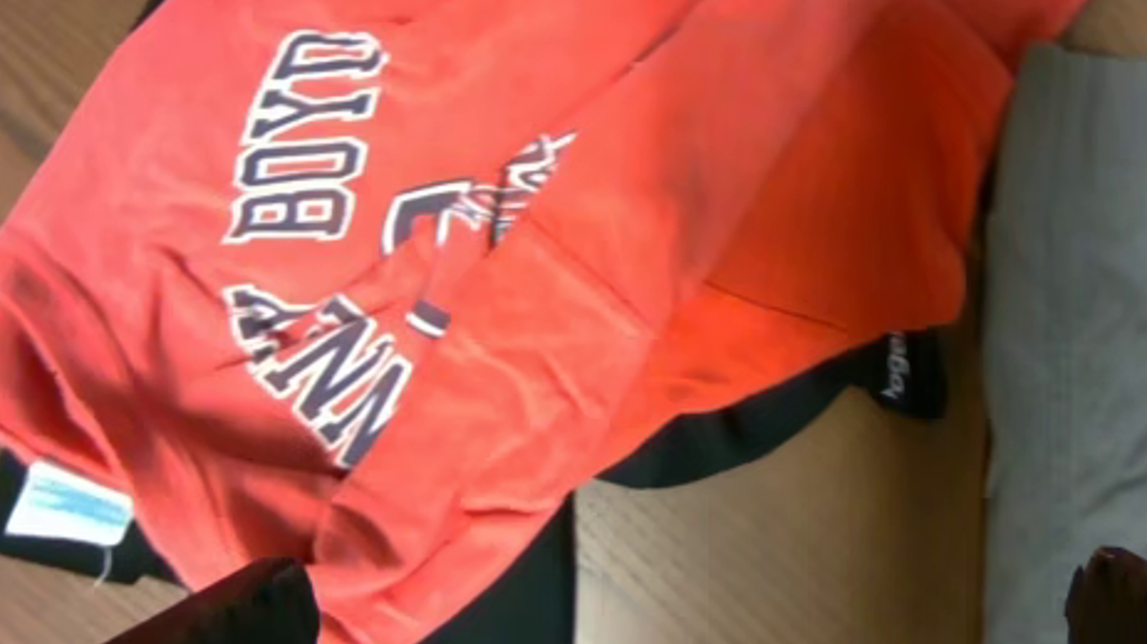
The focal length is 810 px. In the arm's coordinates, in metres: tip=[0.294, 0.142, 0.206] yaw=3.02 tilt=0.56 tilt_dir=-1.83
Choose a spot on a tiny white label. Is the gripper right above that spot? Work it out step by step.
Tiny white label: at (75, 509)
Where the gripper would land: (644, 458)
Error right in the image ≈ -0.191 m
Error up in the image ≈ -0.017 m
Image right, in the arm's axes = (cos(yaw), sin(yaw)) = (cos(3.02), sin(3.02)) = (-0.993, 0.121)
Image up, in the arm's axes = (-sin(yaw), cos(yaw)) = (-0.121, -0.993)
Move = error right × image right + error up × image up = -0.191 × (-0.993, 0.121) + (-0.017) × (-0.121, -0.993) = (0.192, -0.006) m
New position = tip + move = (0.294, 0.142) + (0.192, -0.006) = (0.486, 0.136) m
Length of the move = √(0.192² + (-0.006)²) = 0.192 m
Lined up (within 0.02 m)? 0.192 ≥ 0.02, so no
